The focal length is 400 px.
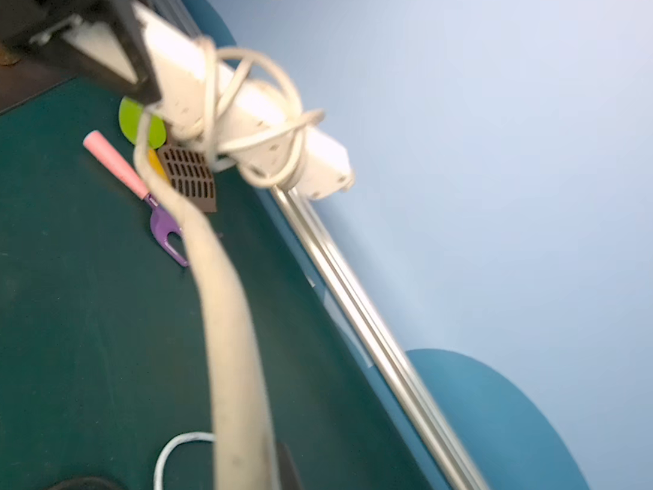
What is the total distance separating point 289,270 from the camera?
64.9 cm

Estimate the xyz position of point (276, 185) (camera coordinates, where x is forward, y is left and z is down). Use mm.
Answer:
(289, 38, -41)

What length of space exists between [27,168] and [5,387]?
239 millimetres

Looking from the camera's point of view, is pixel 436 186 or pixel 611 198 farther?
pixel 436 186

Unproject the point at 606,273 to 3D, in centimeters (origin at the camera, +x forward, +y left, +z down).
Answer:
(48.3, -28.3, 2.8)

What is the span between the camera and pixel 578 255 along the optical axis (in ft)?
1.61

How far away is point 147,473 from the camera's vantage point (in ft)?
1.19

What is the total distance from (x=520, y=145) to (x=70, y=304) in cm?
51.5

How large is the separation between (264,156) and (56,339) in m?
0.28

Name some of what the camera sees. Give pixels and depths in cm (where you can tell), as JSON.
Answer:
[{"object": "wrapped strip", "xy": [274, 111], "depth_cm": 26.6}, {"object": "cord", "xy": [234, 342]}]

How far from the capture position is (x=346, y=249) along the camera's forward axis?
0.63 meters

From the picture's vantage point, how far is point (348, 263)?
2.075 ft

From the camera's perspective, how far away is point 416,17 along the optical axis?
1.678ft

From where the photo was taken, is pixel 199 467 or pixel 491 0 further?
pixel 491 0

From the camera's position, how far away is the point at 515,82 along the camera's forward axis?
0.48 metres

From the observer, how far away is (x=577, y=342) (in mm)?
509

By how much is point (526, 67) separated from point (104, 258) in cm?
50.4

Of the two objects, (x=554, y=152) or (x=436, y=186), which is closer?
(x=554, y=152)
